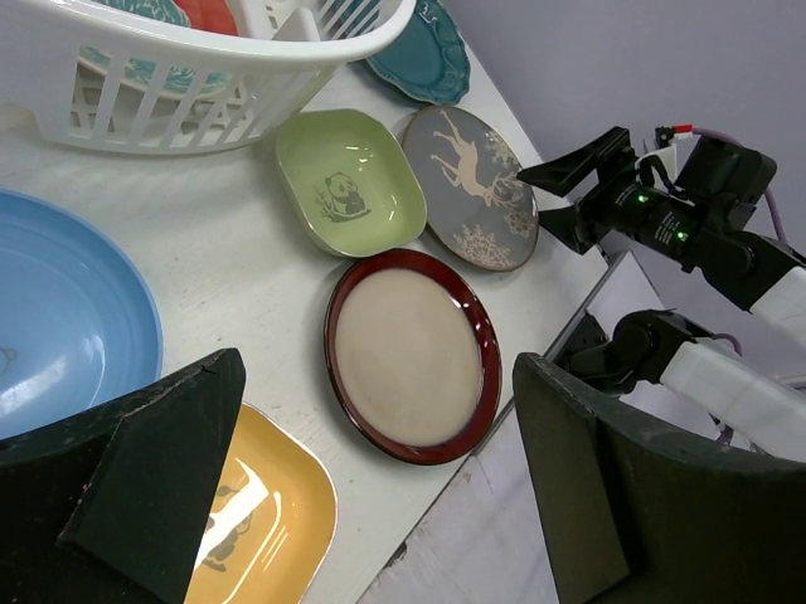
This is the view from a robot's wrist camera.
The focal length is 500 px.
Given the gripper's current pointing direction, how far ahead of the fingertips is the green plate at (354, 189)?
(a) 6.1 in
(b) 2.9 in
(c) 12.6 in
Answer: (c) 12.6 in
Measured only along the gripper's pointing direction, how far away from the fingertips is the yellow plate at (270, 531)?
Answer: 0.6 in
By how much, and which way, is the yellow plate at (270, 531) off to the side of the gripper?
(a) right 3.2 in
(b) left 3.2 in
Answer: (b) left 3.2 in
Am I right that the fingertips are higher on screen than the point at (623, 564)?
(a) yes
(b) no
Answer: (a) yes
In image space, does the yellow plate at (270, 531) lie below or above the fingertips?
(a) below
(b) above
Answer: (a) below
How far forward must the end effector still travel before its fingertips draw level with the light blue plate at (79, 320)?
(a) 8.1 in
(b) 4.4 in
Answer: (b) 4.4 in
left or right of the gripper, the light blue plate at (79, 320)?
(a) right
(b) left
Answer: (b) left
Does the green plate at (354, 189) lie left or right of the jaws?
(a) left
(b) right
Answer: (a) left
